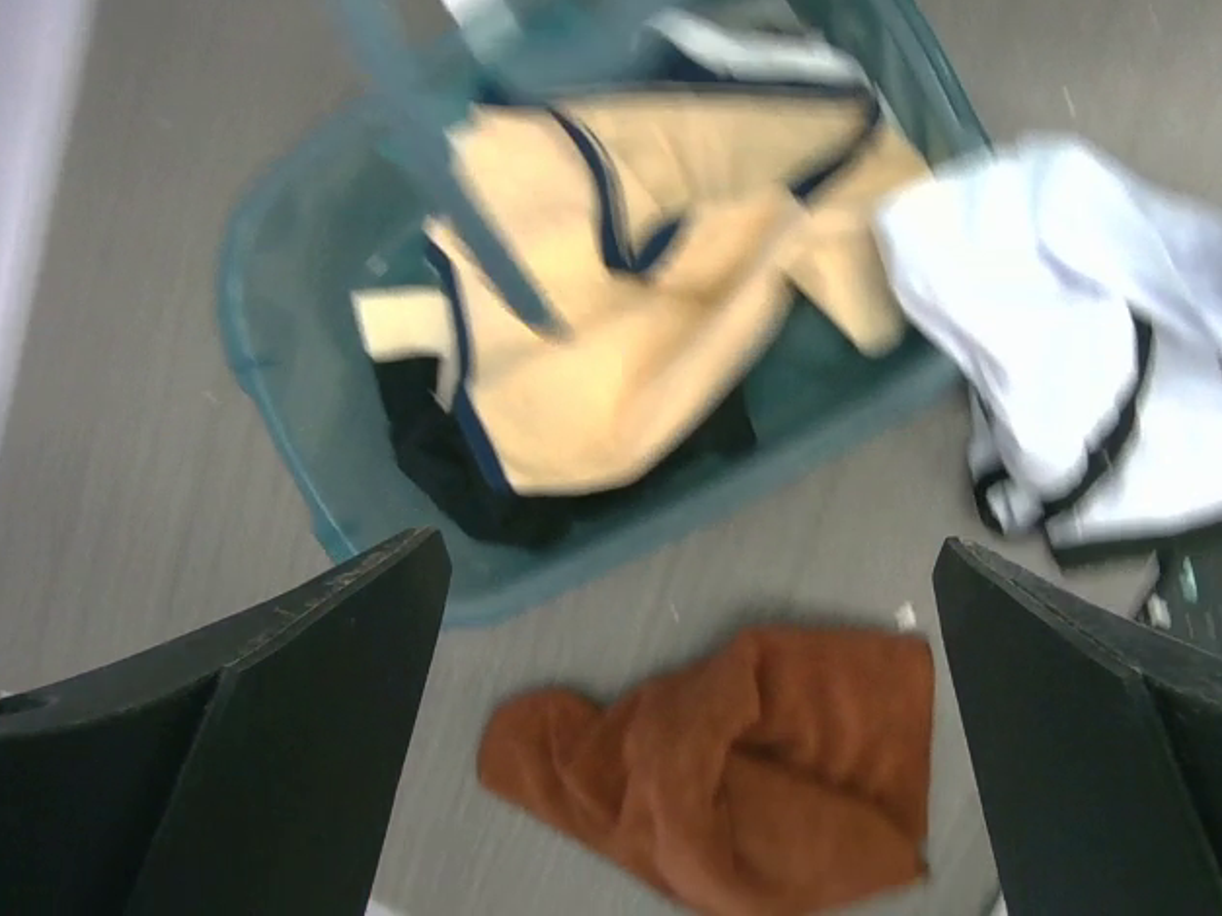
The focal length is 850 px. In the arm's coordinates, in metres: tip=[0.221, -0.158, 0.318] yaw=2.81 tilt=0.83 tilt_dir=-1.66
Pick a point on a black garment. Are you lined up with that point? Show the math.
Black garment: pixel (501, 517)
Spot straight below the gripper: (820, 459)
Error right in the picture ≈ -0.151 m
Error up in the picture ≈ -0.031 m
Picture right, in the arm's axes = (cos(yaw), sin(yaw)) = (cos(2.81), sin(2.81)) = (-0.946, 0.326)
Picture up, in the arm's axes = (-sin(yaw), cos(yaw)) = (-0.326, -0.946)
Move = error right × picture right + error up × picture up = -0.151 × (-0.946, 0.326) + (-0.031) × (-0.326, -0.946) = (0.153, -0.020) m
Target = tip + move = (0.221, -0.158) + (0.153, -0.020) = (0.374, -0.178) m
Length of the move = √(0.153² + (-0.020)²) = 0.154 m
Lined up (within 0.02 m)? 0.154 ≥ 0.02, so no
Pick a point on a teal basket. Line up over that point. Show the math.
Teal basket: pixel (330, 215)
Spot straight below the gripper: (820, 459)
Error right in the picture ≈ -0.260 m
Error up in the picture ≈ 0.121 m
Picture right, in the arm's axes = (cos(yaw), sin(yaw)) = (cos(2.81), sin(2.81)) = (-0.946, 0.326)
Picture up, in the arm's axes = (-sin(yaw), cos(yaw)) = (-0.326, -0.946)
Move = error right × picture right + error up × picture up = -0.260 × (-0.946, 0.326) + 0.121 × (-0.326, -0.946) = (0.207, -0.199) m
Target = tip + move = (0.221, -0.158) + (0.207, -0.199) = (0.428, -0.357) m
Length of the move = √(0.207² + (-0.199)²) = 0.287 m
Already lined up (within 0.02 m)? 0.287 ≥ 0.02, so no
